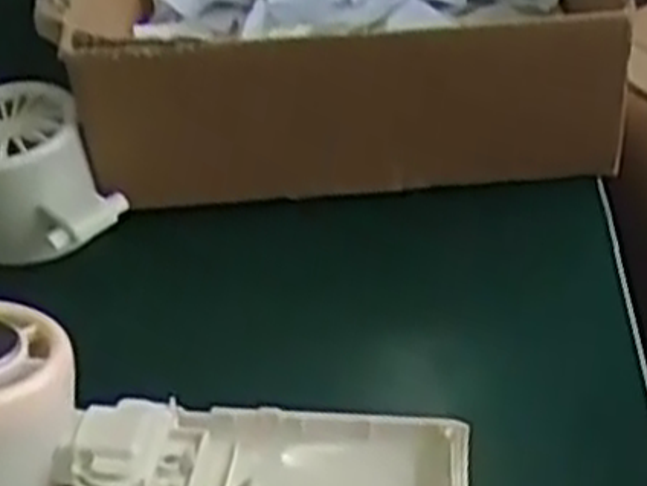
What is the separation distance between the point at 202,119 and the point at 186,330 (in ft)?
0.319

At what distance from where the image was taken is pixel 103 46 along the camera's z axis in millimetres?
389

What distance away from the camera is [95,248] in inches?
17.01

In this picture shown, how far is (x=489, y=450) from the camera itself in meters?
0.532

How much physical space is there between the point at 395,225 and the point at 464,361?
0.290ft

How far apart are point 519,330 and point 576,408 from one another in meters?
0.056

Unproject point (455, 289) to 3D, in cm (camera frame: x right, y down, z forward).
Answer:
(5.5, 1.9, 47.9)

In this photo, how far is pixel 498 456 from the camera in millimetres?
538

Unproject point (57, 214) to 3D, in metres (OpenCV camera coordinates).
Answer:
(-0.095, -0.010, 0.412)

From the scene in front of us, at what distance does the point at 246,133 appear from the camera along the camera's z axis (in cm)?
41.2

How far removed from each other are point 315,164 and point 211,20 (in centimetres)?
10.6

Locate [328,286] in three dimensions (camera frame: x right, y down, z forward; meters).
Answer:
(0.002, 0.018, 0.471)

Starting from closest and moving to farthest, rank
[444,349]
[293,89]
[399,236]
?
[293,89], [399,236], [444,349]

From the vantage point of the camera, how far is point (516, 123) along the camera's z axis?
40.9 centimetres

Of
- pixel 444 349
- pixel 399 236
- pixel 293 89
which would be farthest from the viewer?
pixel 444 349

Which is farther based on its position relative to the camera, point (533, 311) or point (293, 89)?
point (533, 311)

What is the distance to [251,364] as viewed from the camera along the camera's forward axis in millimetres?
488

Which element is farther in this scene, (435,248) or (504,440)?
(504,440)

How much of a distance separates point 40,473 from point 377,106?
17.0 centimetres

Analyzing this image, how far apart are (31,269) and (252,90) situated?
110 mm

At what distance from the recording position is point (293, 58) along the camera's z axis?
0.392 metres

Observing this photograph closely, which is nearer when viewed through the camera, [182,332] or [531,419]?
[182,332]

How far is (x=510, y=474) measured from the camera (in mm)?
538
